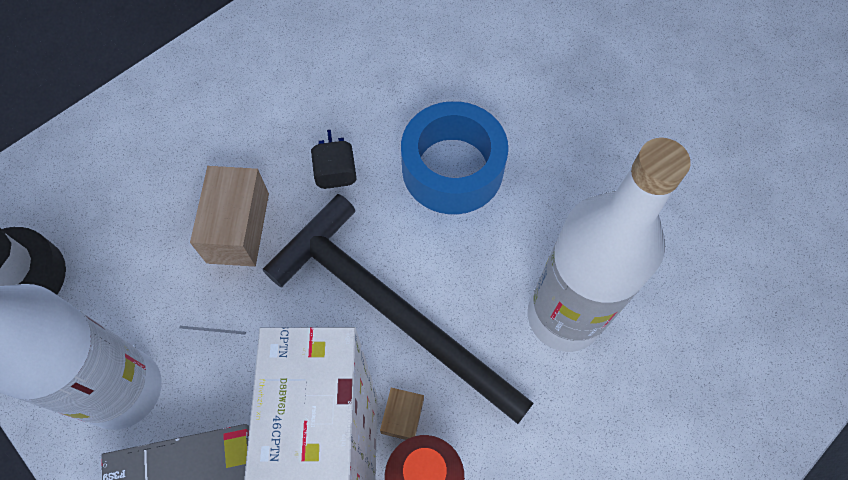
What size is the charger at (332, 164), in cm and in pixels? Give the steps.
Actual size ≈ 6.2 cm
Edge pixels: (328, 130), (336, 186)
Size in the image = √((336 - 328)² + (186 - 130)²) = 57 px
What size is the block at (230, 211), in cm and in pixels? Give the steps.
Actual size ≈ 9.9 cm
Edge pixels: (221, 264), (238, 167)
Size in the image = √((238 - 221)² + (264 - 167)²) = 98 px
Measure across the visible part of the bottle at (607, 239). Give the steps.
Actual size ≈ 7.4 cm
Edge pixels: (572, 209), (650, 276)
Size in the image = √((650 - 572)² + (276 - 209)²) = 103 px
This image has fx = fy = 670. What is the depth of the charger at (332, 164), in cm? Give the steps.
Distance from the camera = focal length · actual size / size in the image = 670 · 6.2 / 57 = 72.9 cm
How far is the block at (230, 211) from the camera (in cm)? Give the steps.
Distance from the camera = focal length · actual size / size in the image = 670 · 9.9 / 98 = 67.7 cm
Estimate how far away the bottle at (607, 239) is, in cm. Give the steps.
Distance from the camera = focal length · actual size / size in the image = 670 · 7.4 / 103 = 48.1 cm
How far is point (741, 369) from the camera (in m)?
0.65
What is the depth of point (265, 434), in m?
0.40
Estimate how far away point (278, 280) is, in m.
0.66
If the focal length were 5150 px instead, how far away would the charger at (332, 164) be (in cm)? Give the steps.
Distance from the camera = focal length · actual size / size in the image = 5150 · 6.2 / 57 = 560.2 cm
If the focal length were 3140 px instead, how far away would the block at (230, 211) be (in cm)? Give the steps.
Distance from the camera = focal length · actual size / size in the image = 3140 · 9.9 / 98 = 317.2 cm
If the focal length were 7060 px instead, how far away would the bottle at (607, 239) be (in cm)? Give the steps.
Distance from the camera = focal length · actual size / size in the image = 7060 · 7.4 / 103 = 507.2 cm
